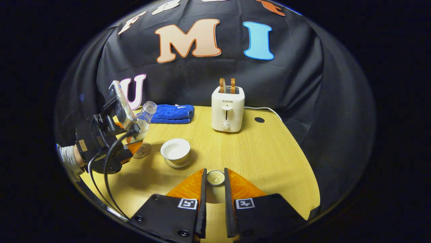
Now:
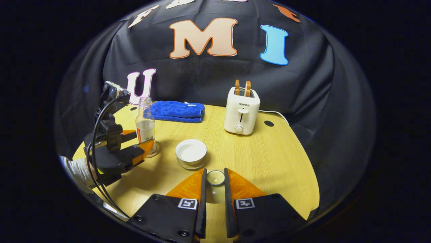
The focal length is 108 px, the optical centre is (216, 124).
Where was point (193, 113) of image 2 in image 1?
[181, 114]
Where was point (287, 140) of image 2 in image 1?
[279, 135]
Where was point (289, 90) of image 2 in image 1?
[277, 84]
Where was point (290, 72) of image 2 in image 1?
[277, 66]
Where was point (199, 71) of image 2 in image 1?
[186, 73]
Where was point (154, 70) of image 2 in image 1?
[144, 75]
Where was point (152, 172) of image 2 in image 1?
[143, 172]
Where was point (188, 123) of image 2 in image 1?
[177, 124]
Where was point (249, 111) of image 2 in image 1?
[233, 108]
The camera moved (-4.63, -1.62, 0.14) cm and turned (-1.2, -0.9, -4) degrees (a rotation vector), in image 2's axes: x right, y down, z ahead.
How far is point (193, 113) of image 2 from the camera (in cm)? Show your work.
Same point in image 1: (181, 114)
Lens distortion: small
With the camera's turn undone = (181, 114) rotated by (1.2, 0.9, 4) degrees = (184, 109)
Disparity in x = 184 - 193 = -9 px, too small to triangulate
Depth by eye ≈ 51.7 cm
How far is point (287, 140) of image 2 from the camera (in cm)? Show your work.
Same point in image 1: (279, 135)
Lens distortion: too large to triangulate
Depth by eye ≈ 42.4 cm
